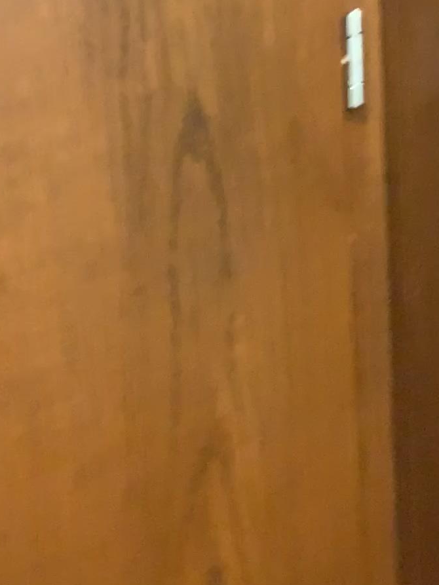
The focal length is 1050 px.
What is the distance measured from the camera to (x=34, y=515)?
94 centimetres

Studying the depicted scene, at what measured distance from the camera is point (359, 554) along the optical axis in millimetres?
1072

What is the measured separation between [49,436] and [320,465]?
0.89 ft

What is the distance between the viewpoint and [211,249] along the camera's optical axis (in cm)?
95

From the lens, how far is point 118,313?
36.6 inches

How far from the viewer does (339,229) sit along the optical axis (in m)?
0.99

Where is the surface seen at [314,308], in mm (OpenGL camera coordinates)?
(90, -15, -995)

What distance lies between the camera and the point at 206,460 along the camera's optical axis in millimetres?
991

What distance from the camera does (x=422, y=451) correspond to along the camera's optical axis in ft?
3.28

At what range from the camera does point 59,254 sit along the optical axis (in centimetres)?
90

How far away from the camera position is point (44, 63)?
2.81 ft

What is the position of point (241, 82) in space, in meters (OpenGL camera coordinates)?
(0.02, 0.19, -0.92)

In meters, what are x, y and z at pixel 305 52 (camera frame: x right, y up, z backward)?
(0.08, 0.22, -0.94)
